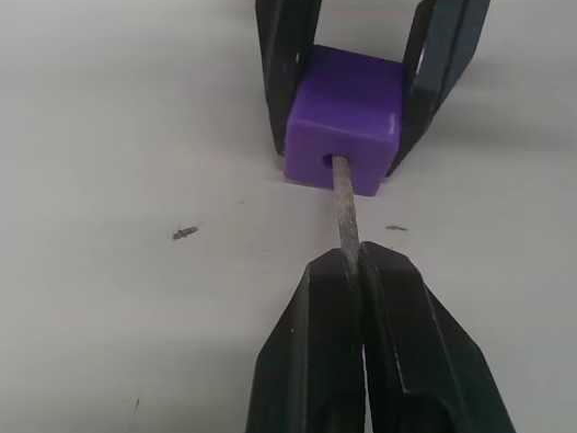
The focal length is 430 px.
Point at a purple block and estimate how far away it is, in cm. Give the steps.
Pixel: (344, 137)
Opposite edges: (292, 111), (399, 132)
Size in pixels = √((399 − 292)² + (132 − 111)²) = 109 px
Actual size ≈ 2.8 cm
Depth = focal length × actual size / size in pixels = 430 × 2.8 / 109 = 11.0 cm
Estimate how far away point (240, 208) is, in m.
0.128
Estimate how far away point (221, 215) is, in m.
0.127
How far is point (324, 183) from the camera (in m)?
0.130
